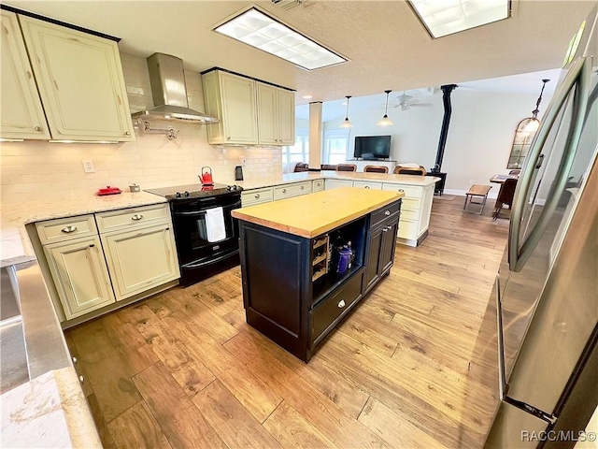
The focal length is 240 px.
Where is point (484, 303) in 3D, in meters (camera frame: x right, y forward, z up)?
(1.68, 2.17, -0.71)

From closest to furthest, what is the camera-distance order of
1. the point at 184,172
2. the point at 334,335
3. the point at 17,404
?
the point at 17,404, the point at 334,335, the point at 184,172

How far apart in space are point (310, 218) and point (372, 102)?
8.44 metres

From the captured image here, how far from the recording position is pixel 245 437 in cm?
117

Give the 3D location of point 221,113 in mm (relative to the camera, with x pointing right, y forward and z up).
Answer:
(-932, 2898, 1339)

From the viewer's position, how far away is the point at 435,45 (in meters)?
2.27

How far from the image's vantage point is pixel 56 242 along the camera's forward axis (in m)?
1.65

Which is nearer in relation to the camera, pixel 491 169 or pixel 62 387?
pixel 62 387

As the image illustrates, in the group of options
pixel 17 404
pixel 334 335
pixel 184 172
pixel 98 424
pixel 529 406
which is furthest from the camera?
pixel 184 172

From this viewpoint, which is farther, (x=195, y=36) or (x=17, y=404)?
(x=195, y=36)

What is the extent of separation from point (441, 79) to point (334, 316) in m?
3.59

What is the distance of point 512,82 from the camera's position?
17.4 ft

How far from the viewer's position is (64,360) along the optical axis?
52cm

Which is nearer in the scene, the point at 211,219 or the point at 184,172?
the point at 211,219

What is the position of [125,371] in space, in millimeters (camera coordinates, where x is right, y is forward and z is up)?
(-1088, 1505, -924)

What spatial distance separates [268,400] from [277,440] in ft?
0.65

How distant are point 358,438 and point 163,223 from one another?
2096 mm

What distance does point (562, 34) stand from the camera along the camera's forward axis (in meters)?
2.01

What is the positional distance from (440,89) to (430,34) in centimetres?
576

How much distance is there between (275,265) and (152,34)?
7.20 ft

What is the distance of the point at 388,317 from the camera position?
1993mm

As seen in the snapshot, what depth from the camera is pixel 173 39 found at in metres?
2.11

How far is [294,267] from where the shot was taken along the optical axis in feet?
4.67
